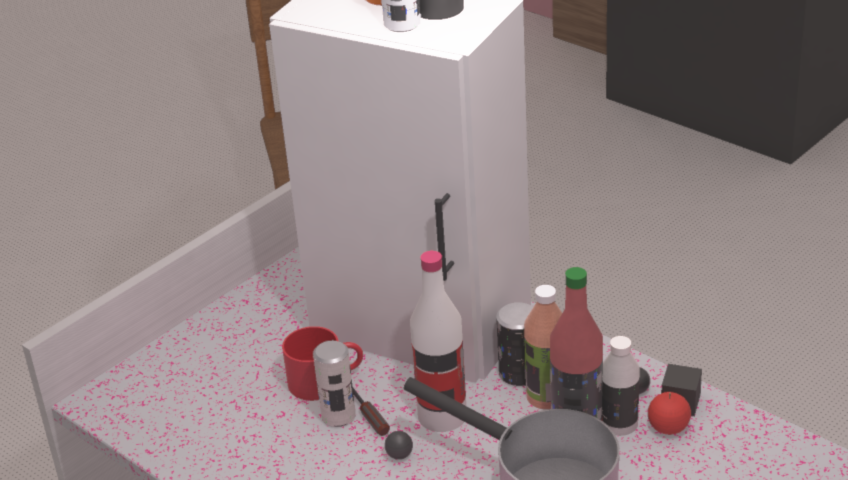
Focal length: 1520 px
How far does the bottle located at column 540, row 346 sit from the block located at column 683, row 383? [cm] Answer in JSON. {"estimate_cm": 23}
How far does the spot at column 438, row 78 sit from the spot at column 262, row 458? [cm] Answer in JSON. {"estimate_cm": 64}
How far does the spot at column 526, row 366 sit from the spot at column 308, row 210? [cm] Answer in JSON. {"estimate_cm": 41}
